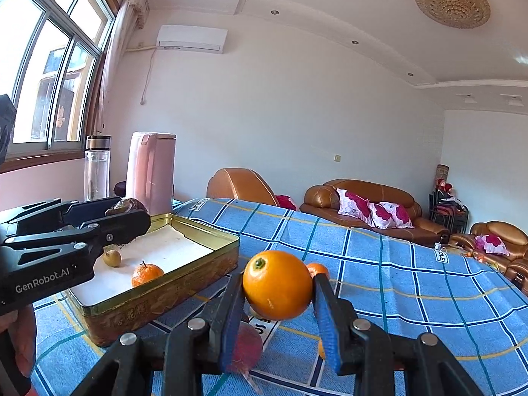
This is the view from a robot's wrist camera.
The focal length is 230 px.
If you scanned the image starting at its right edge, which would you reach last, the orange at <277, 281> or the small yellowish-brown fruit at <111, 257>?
the small yellowish-brown fruit
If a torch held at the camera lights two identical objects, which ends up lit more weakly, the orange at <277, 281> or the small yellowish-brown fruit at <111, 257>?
the small yellowish-brown fruit
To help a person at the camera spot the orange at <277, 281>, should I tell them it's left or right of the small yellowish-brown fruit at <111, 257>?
right
